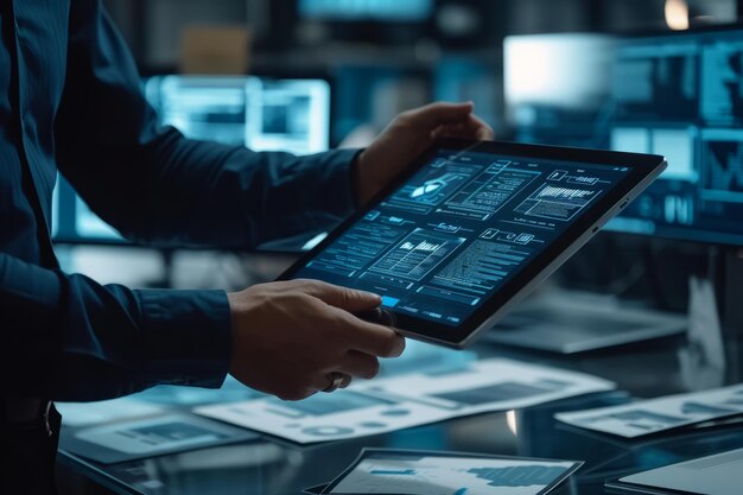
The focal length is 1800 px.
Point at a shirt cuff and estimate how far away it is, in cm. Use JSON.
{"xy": [186, 336], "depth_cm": 135.8}
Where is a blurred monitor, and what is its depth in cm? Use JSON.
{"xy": [218, 124], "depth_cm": 237.4}
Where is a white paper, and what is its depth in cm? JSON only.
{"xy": [407, 401], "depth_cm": 169.0}
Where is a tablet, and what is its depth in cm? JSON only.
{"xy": [475, 232], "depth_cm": 146.4}
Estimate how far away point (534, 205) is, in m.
1.460
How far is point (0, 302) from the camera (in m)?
1.323
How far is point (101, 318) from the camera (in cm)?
134.6
